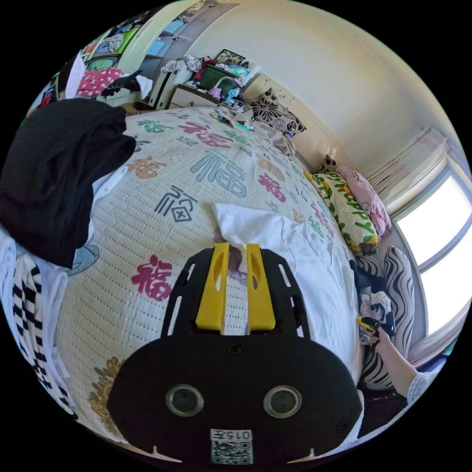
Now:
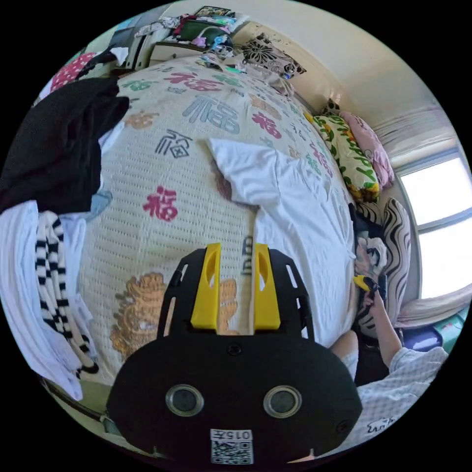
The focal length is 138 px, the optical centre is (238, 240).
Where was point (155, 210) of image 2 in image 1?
[145, 285]
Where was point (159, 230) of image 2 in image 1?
[148, 311]
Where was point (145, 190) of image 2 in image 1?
[137, 257]
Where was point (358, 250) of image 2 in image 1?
[362, 308]
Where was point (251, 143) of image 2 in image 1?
[257, 209]
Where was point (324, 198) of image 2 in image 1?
[329, 261]
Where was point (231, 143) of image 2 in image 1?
[238, 209]
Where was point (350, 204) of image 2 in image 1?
[351, 261]
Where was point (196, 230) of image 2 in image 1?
hidden
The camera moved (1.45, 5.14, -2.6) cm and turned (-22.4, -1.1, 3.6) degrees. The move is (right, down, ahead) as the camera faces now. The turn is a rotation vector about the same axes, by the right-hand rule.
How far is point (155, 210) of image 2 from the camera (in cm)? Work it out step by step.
In image 1: (145, 285)
Lens distortion: too large to triangulate
Depth by eye ≈ 19.1 cm
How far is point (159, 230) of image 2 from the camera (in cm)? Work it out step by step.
In image 1: (148, 311)
Lens distortion: too large to triangulate
Depth by eye ≈ 19.1 cm
